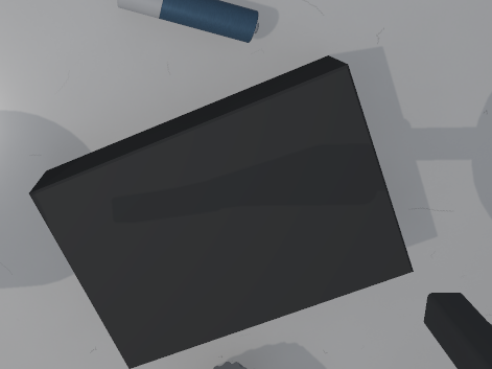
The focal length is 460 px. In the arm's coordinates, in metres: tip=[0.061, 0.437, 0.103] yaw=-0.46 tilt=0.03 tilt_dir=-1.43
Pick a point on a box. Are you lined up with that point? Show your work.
Box: at (228, 214)
Spot straight below the gripper: (192, 220)
Offset right in the picture ≈ 0.012 m
Offset up in the picture ≈ 0.001 m
Picture right, in the arm's axes = (cos(yaw), sin(yaw)) = (cos(-0.46), sin(-0.46)) = (0.896, -0.444)
Picture up, in the arm's axes = (-sin(yaw), cos(yaw)) = (0.444, 0.896)
Move = offset right × picture right + offset up × picture up = 0.012 × (0.896, -0.444) + 0.001 × (0.444, 0.896) = (0.011, -0.004) m
Target = tip + move = (0.061, 0.437) + (0.011, -0.004) = (0.072, 0.433) m
Distance to move = √(0.011² + (-0.004)²) = 0.012 m
Lined up (within 0.02 m)? 0.012 < 0.02, so yes
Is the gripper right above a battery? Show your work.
Battery: at (187, 8)
Spot straight below the gripper: (192, 220)
Offset right in the picture ≈ -0.001 m
Offset up in the picture ≈ 0.067 m
Picture right, in the arm's axes = (cos(yaw), sin(yaw)) = (cos(-0.46), sin(-0.46)) = (0.896, -0.444)
Picture up, in the arm's axes = (-sin(yaw), cos(yaw)) = (0.444, 0.896)
Move = offset right × picture right + offset up × picture up = -0.001 × (0.896, -0.444) + 0.067 × (0.444, 0.896) = (0.029, 0.060) m
Target = tip + move = (0.061, 0.437) + (0.029, 0.060) = (0.090, 0.497) m
Distance to move = √(0.029² + 0.060²) = 0.067 m
Lined up (within 0.02 m)? 0.067 ≥ 0.02, so no
